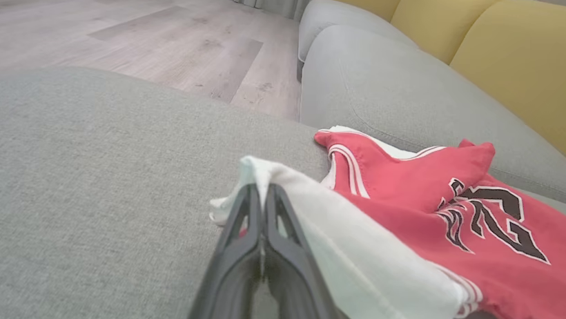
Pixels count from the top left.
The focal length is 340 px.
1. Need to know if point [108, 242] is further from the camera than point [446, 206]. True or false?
false
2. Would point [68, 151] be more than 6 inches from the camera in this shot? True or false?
true
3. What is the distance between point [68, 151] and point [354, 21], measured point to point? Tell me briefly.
Somewhere around 64.9 inches.
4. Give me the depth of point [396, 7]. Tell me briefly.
Estimated at 98.6 inches.
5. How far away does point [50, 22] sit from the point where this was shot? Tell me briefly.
I'd say 56.1 inches.
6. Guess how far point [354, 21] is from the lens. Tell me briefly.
Its depth is about 65.6 inches.
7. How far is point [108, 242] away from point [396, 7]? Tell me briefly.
I'd say 108.1 inches.
